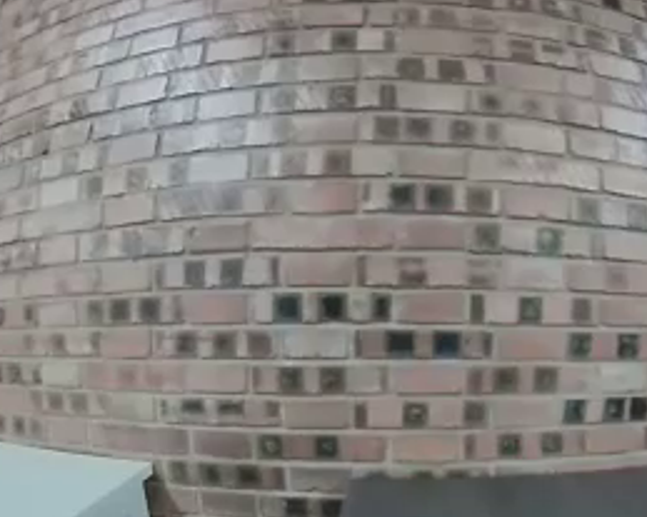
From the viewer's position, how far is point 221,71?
0.714 m

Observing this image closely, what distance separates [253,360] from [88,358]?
35.0 centimetres

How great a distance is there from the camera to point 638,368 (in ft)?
1.634

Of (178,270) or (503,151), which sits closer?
(503,151)

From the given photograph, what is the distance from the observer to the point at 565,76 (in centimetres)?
60.0

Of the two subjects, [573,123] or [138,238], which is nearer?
[573,123]

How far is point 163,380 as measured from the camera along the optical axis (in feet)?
2.138

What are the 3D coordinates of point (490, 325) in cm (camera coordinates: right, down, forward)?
(26.9, 10.3, 56.1)

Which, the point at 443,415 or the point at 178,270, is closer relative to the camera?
the point at 443,415

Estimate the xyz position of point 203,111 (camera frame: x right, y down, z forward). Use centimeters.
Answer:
(-22.2, -27.3, 70.7)

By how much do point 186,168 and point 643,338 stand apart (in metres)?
0.875

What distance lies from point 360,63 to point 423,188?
0.258 meters

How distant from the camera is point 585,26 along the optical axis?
1.995 feet

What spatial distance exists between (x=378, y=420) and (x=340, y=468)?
0.357 ft

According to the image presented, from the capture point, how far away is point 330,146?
0.652 meters

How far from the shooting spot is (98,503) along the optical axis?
0.483 meters

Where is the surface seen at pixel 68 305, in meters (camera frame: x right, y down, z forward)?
(-0.511, 0.071, 0.711)

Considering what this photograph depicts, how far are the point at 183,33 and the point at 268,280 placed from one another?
543 millimetres

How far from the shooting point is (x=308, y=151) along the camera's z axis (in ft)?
2.157

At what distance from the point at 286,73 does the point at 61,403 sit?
0.768m

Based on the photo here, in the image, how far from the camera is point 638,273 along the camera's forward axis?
52.4cm
